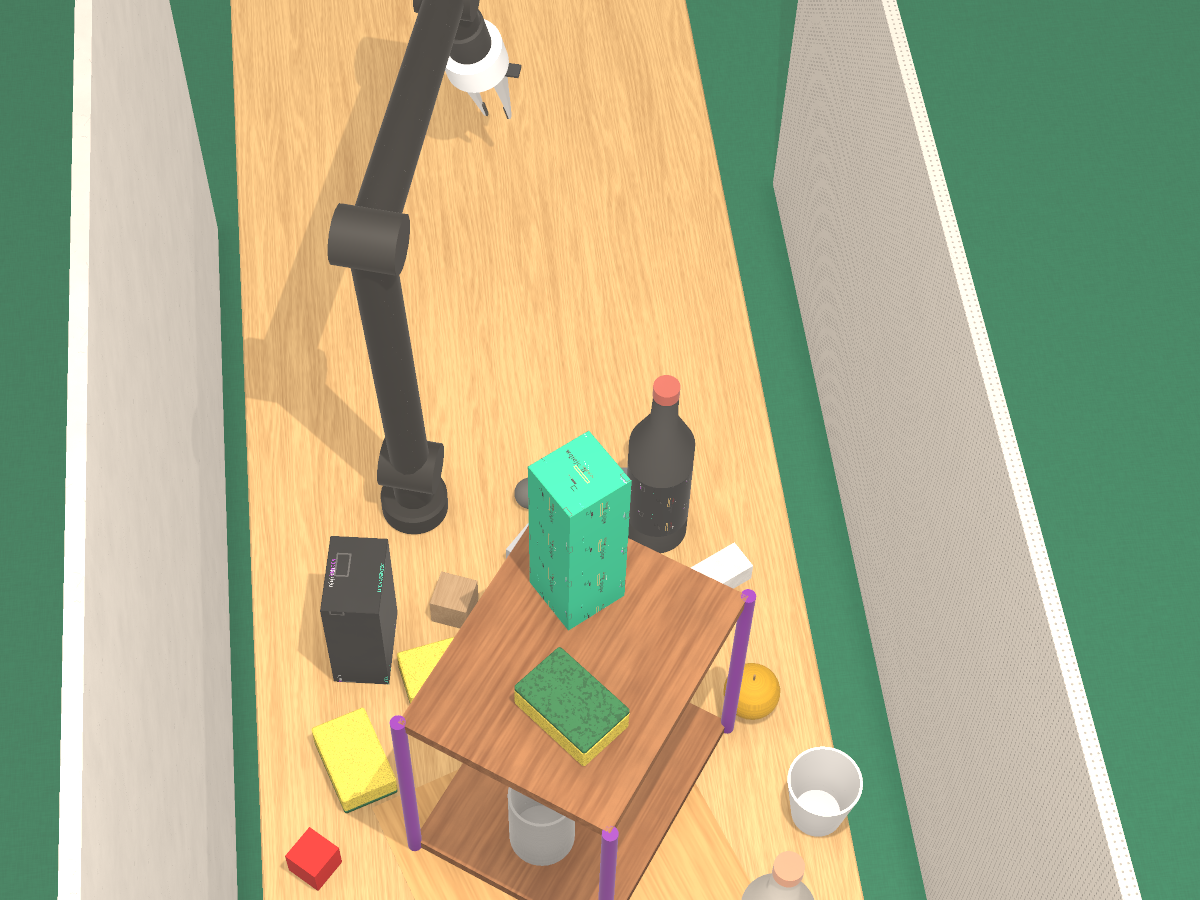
[INFO] the point at (10,831) behind the box @ (578,529) (depth): 1.20 metres
[INFO] camera depth of the sponge @ (354,760): 2.33 metres
[INFO] line length the point at (541,326) to the cup @ (823,789): 0.72 metres
[INFO] viewer distance to the cube @ (453,599): 2.43 metres
[INFO] sensor-to-cup @ (823,789) distance: 2.35 metres
